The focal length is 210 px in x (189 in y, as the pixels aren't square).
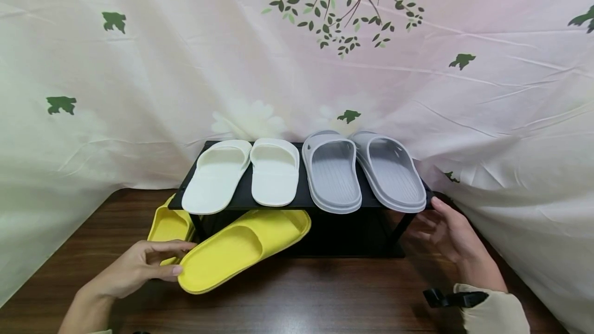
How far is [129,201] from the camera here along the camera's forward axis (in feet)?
1.940

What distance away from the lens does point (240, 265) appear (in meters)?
0.358

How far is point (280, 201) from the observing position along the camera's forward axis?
1.145 feet

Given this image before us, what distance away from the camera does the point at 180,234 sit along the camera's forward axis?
51.7 centimetres

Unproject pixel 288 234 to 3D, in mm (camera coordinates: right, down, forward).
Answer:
(-9, 131, 372)

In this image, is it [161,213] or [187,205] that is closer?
[187,205]

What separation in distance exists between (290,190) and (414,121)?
1.140 ft

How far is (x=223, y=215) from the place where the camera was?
57.9 centimetres

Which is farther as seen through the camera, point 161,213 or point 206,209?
point 161,213

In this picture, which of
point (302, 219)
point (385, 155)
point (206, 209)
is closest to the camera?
point (206, 209)

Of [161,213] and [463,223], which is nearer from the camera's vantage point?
[463,223]

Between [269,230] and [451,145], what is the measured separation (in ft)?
1.461

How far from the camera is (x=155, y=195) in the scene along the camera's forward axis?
2.021 ft

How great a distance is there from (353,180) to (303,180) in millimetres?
91

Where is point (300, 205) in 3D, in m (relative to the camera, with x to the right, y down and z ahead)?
(0.011, 0.072, 0.358)

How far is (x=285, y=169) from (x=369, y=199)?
167 millimetres

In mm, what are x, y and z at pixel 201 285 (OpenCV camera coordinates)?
(-148, 211, 343)

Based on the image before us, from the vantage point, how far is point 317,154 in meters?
0.476

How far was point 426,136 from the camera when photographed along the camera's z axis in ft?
1.610

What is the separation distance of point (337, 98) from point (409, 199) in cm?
26.6

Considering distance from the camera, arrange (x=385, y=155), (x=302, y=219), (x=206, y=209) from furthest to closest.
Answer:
(x=385, y=155)
(x=302, y=219)
(x=206, y=209)

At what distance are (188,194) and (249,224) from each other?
0.113 m

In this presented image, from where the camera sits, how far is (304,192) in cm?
38.0
